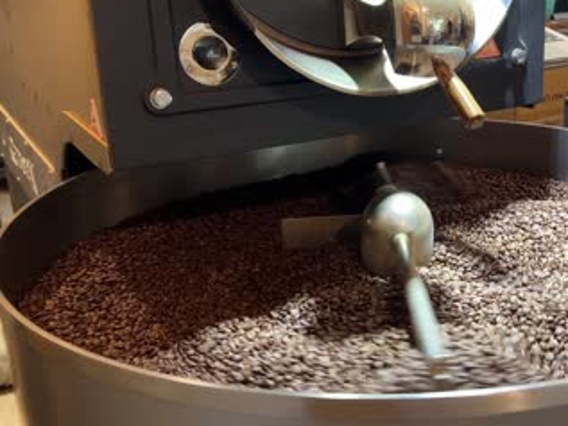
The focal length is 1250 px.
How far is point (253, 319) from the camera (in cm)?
138.2
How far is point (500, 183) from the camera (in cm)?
175.8
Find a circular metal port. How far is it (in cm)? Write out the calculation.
Position in the image: (206, 56)
Opposite edges: (187, 29), (228, 79)
Size in the image = sqrt((228 - 187)^2 + (79 - 29)^2) = 65 px
Actual size ≈ 7.0 cm
Distance from the camera = focal length * actual size / size in the image = 1250 * 7.0 / 65 = 134.6 cm
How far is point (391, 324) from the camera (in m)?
1.37
